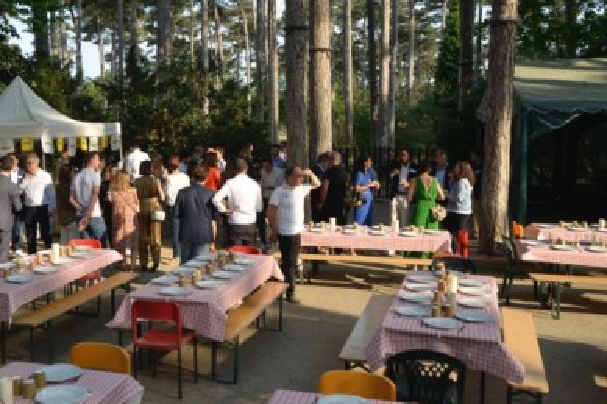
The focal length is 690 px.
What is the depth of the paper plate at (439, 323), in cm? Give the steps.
Edges: (422, 323), (462, 323)
Actual size ≈ 28.6 cm
Size in pixels = 462 − 422 = 40 px
Distance from the camera = focal length × actual size ÷ size in pixels = 690 × 28.6 ÷ 40 = 493.4 cm
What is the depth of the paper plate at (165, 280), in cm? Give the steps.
Edges: (150, 281), (180, 280)
Actual size ≈ 27.3 cm
Size in pixels = √((180 − 150)² + (281 − 280)²) = 30 px
Distance from the camera = focal length × actual size ÷ size in pixels = 690 × 27.3 ÷ 30 = 627.9 cm
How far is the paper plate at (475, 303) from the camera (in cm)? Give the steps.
Edges: (457, 300), (489, 304)
Actual size ≈ 25.6 cm
Size in pixels = √((489 − 457)² + (304 − 300)²) = 32 px
Distance from the camera = focal length × actual size ÷ size in pixels = 690 × 25.6 ÷ 32 = 552.0 cm
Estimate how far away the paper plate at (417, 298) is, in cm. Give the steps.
Edges: (397, 295), (431, 298)
Actual size ≈ 27.7 cm
Size in pixels = √((431 − 397)² + (298 − 295)²) = 34 px
Distance from the camera = focal length × actual size ÷ size in pixels = 690 × 27.7 ÷ 34 = 562.1 cm
